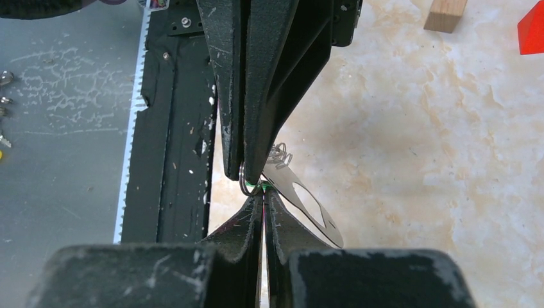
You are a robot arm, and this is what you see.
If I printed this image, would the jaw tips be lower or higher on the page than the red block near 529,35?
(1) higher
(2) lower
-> (2)
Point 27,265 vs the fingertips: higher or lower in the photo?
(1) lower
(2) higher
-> (1)
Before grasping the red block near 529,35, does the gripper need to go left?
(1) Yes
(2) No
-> (2)
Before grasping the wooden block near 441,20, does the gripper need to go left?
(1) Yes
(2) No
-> (2)
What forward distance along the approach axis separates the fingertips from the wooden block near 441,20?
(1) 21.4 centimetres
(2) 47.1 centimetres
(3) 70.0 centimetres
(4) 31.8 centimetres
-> (1)
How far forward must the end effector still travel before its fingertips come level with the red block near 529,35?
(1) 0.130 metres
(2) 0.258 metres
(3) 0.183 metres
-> (3)
